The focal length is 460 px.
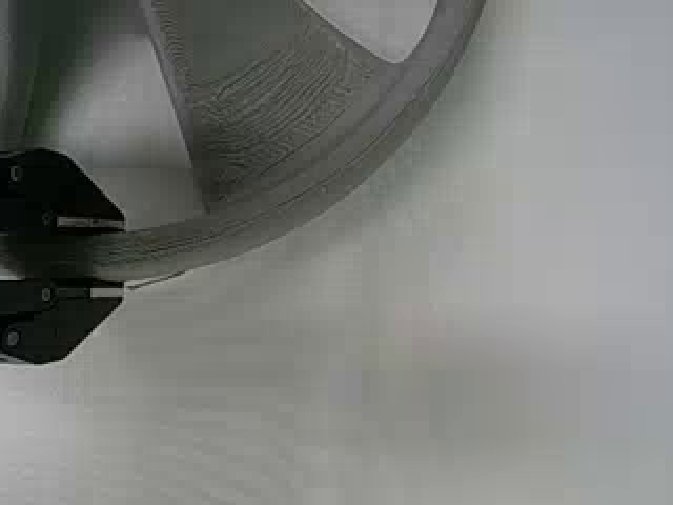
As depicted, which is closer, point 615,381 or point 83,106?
point 83,106

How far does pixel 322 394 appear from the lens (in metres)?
0.192

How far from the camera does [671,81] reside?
0.232 meters

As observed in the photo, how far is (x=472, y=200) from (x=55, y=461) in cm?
20.7

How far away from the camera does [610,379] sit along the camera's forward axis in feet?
0.707

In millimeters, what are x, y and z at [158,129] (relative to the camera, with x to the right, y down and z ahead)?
(-73, -51, 182)

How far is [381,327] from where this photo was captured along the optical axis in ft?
0.654

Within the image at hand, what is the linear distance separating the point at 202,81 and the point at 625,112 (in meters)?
0.198

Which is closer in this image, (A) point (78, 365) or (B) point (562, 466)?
(A) point (78, 365)

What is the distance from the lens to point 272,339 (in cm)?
19.0

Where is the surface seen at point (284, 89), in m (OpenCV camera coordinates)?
(-0.022, -0.067, 0.187)

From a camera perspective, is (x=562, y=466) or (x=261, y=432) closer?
(x=261, y=432)

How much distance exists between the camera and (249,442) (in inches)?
7.30

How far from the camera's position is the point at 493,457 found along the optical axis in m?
0.204

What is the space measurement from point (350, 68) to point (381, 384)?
0.442ft

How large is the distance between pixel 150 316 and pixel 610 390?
20.8 cm

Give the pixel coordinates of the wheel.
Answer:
[310, 186]

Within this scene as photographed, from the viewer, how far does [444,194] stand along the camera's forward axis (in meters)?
0.209
